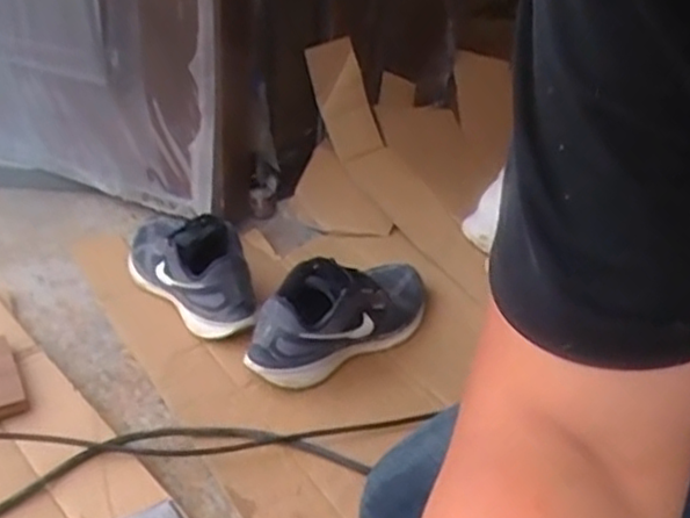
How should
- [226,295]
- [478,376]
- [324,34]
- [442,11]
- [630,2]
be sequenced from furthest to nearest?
[442,11] > [324,34] > [226,295] > [478,376] > [630,2]

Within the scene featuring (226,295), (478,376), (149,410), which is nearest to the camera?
(478,376)

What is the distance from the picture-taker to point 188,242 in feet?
3.430

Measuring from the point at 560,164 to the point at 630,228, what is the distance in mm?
32

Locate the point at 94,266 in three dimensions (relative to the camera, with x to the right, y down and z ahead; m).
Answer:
(-0.370, 0.011, 1.136)

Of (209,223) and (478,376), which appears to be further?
(209,223)

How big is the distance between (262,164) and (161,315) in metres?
0.396

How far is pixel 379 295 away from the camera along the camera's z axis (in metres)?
1.001

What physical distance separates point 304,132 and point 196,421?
626mm

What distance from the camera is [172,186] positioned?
124.9cm

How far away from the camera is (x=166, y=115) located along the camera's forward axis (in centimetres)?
126.7

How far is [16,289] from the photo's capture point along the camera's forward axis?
1111 millimetres

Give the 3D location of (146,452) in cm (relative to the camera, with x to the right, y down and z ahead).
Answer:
(-20.9, 20.4, 81.2)

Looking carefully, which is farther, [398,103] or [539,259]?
[398,103]

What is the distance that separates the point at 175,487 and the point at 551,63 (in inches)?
25.77

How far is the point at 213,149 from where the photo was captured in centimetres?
119.9

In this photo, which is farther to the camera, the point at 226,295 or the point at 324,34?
the point at 324,34

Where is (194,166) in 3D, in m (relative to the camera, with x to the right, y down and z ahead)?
(-0.240, -0.147, 1.227)

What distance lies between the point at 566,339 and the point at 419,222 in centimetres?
109.7

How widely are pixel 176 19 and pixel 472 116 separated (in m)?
0.601

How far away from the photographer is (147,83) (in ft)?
4.129

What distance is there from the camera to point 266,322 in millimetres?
918

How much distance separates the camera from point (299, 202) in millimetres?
1250
